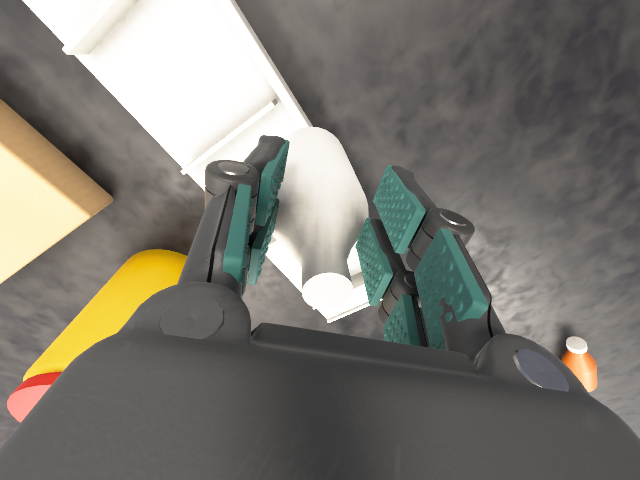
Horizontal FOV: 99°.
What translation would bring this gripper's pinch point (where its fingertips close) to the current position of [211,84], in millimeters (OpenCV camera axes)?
(-130, -170, 191)

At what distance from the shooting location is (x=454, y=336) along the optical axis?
0.06 metres

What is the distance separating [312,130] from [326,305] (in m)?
0.15

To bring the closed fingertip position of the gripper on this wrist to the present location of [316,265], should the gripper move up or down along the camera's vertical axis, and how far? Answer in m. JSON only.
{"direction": "down", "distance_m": 0.022}

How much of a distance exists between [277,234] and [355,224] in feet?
0.14

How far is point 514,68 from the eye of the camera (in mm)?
336

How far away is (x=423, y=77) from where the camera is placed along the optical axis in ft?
1.11

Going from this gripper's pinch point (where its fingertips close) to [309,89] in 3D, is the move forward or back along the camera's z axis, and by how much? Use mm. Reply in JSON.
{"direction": "forward", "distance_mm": 216}

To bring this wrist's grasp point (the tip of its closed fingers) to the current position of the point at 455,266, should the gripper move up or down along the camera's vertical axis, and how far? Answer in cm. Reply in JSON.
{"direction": "down", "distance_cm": 1.8}

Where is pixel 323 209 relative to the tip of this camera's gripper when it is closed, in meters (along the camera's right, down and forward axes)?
(-0.002, -0.003, 0.004)

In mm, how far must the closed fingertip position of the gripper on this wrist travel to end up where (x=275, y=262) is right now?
355

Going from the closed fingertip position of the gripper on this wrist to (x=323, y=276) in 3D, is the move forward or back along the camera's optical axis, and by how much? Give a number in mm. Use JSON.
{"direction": "back", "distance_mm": 22}

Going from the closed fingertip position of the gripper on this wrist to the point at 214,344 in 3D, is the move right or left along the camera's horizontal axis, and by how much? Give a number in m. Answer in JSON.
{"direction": "left", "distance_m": 0.017}

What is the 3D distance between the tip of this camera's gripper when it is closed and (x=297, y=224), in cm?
1.6

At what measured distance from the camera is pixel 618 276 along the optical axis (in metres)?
0.54

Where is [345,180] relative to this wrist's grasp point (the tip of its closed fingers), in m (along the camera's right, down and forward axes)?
(0.010, -0.020, 0.018)

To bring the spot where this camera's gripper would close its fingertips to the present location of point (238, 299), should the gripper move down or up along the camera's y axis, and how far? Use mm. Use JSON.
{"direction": "down", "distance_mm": 21}

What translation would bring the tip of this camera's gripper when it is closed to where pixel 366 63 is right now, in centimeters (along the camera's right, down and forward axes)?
(5.3, -20.1, 20.2)

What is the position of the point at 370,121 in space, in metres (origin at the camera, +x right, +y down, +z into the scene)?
(0.068, -0.159, 0.367)

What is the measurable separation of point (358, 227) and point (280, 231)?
0.04 metres
